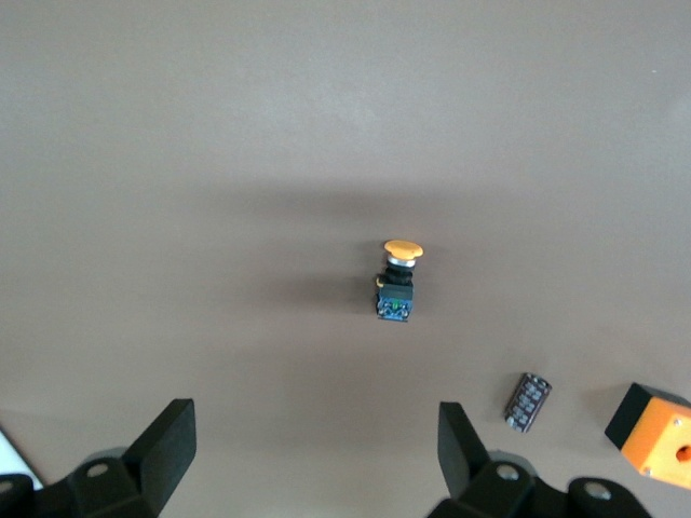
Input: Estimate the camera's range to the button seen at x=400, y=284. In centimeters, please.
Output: Its depth is about 43.1 cm.
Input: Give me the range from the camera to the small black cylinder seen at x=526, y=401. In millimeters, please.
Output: The small black cylinder seen at x=526, y=401 sits about 470 mm away.
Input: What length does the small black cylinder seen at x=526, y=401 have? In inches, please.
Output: Estimated 2.6 in.
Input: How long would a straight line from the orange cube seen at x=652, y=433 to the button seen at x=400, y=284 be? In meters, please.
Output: Estimated: 0.320 m.
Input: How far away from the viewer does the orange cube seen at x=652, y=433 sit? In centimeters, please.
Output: Its depth is about 44.7 cm.
